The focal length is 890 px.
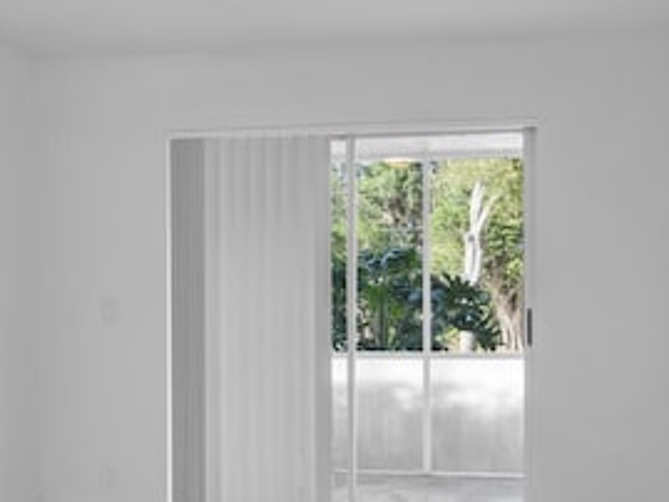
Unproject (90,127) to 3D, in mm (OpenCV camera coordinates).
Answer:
(-1252, -628, 4705)

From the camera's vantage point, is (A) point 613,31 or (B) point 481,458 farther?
(B) point 481,458

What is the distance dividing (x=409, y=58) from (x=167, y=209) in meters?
1.43

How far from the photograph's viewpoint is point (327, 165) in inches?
178

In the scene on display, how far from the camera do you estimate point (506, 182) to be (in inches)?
240

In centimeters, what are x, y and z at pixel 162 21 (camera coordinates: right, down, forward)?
(-77, -103, 415)

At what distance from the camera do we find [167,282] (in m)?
4.58

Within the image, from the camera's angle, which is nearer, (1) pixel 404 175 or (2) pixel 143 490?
(2) pixel 143 490

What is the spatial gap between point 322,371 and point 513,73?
68.2 inches

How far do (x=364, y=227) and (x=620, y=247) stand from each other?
88.8 inches

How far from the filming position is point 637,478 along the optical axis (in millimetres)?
4097

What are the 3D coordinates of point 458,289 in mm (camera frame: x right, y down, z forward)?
(848, 266, 6041)

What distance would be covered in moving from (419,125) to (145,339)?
174cm

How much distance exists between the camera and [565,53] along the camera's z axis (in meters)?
4.28

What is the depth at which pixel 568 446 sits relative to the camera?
164 inches

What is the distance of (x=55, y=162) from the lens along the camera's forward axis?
15.5ft

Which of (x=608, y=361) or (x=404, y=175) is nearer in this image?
(x=608, y=361)

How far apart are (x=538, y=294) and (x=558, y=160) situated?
2.13 ft

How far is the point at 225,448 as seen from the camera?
4528 mm

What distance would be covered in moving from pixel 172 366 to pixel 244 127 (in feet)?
4.16

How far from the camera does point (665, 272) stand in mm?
4148
